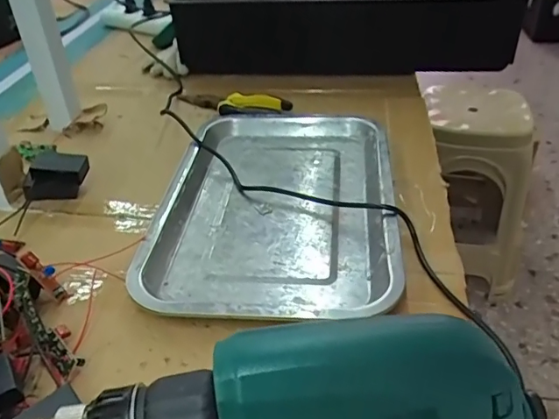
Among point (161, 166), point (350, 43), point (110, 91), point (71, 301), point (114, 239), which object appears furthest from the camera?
point (350, 43)

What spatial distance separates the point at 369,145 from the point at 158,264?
0.27 m

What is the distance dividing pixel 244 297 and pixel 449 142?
39.91 inches

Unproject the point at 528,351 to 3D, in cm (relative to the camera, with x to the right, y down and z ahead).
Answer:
(64.8, 37.0, 131.8)

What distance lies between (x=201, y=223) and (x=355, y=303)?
16.8cm

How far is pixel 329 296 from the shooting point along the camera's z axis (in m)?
0.39

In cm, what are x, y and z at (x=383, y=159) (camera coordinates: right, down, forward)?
(10.5, -5.1, 51.3)

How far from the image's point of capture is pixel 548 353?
4.311ft

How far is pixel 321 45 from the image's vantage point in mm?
853

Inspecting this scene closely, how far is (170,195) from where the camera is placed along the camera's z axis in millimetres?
475

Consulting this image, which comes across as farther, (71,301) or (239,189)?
(239,189)

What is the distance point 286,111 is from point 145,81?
0.26 meters

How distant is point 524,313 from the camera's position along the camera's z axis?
4.687ft

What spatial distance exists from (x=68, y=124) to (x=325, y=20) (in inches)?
15.61

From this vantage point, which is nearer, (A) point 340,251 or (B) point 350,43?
(A) point 340,251

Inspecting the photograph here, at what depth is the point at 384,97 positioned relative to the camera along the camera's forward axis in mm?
697

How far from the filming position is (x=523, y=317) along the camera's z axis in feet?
4.64

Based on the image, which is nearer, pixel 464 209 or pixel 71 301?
pixel 71 301

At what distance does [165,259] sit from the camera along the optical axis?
42.6 centimetres

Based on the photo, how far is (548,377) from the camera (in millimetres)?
1255

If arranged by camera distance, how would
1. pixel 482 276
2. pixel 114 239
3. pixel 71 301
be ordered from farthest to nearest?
pixel 482 276
pixel 114 239
pixel 71 301

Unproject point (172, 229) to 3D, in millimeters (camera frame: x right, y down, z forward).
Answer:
(-96, 18, 453)

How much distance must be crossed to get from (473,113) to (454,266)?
3.402ft
